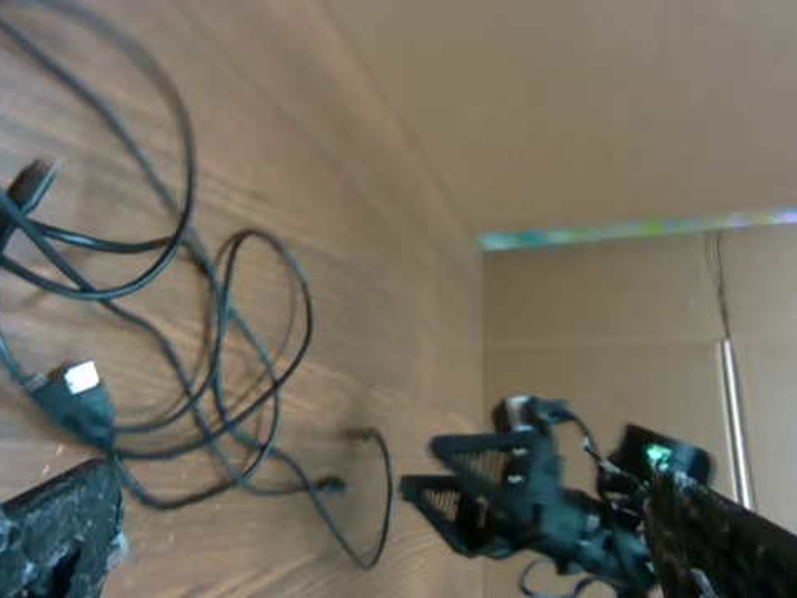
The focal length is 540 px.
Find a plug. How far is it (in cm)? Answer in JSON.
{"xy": [73, 397], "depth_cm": 27.2}
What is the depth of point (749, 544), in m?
0.069
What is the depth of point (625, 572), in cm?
40.3
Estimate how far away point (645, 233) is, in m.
1.063
